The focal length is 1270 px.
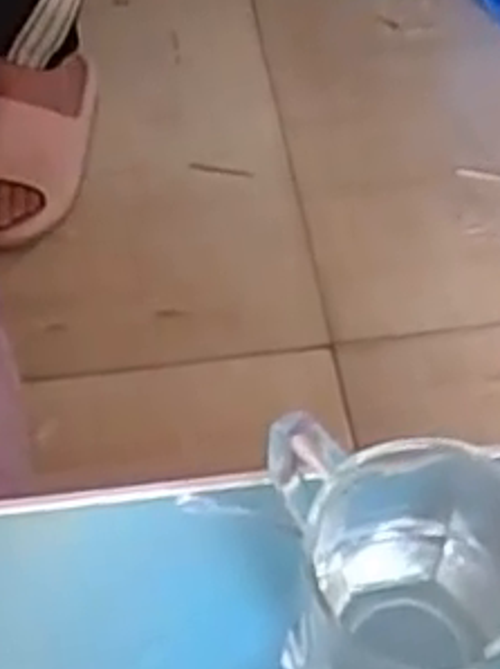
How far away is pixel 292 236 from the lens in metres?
1.220

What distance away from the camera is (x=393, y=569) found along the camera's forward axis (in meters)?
0.438

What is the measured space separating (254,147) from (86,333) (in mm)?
273

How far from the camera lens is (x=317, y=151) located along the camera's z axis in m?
1.282

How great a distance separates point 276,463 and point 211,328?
72.0cm

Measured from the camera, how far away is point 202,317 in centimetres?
115.1

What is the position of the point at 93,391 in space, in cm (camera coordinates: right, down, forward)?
(-13.5, 4.7, 112.8)

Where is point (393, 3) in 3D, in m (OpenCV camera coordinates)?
(0.163, -0.377, 1.413)

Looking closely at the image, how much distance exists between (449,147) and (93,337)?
41.9 centimetres

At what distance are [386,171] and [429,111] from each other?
0.341 ft

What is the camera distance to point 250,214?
1231 millimetres

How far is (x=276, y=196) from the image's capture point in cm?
125.0

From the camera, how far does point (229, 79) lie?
52.18 inches

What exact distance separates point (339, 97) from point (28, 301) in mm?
410

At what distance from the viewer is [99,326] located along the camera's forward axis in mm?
1138

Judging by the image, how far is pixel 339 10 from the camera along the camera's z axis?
140.3 cm

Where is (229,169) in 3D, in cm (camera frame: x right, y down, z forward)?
(-2.0, -16.4, 125.6)
